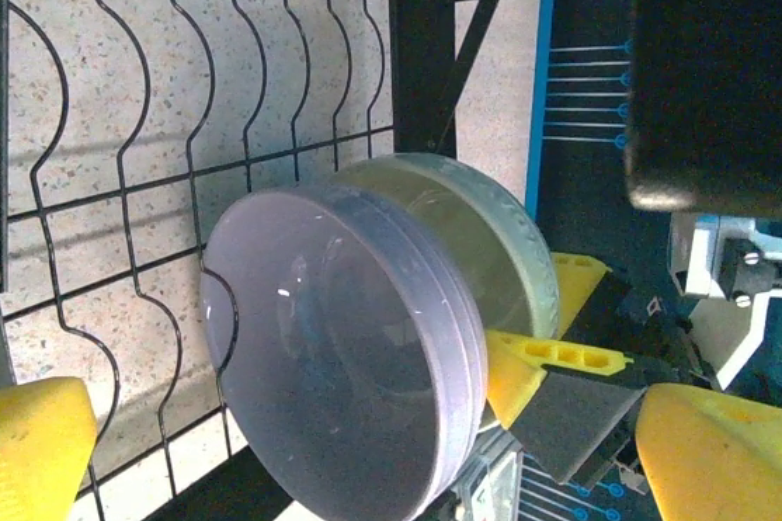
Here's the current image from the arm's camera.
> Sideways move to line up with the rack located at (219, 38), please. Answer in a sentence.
It comes to 7.8 cm left.
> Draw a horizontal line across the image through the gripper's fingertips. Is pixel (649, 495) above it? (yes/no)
No.
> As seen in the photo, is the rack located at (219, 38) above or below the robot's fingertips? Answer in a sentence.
The rack located at (219, 38) appears above the robot's fingertips in the photo.
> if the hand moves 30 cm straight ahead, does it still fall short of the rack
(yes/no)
No.
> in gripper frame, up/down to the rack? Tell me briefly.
Target offset 2.2 cm up.
